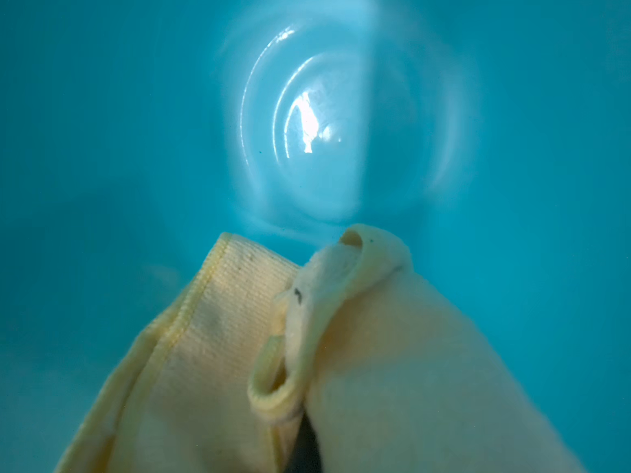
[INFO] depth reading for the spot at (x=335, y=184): 184 millimetres
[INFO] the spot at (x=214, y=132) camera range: 159 millimetres
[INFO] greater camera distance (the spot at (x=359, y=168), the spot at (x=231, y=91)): The spot at (x=359, y=168)
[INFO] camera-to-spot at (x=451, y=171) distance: 151 millimetres
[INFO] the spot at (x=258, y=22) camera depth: 146 millimetres
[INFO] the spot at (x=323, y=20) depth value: 152 millimetres
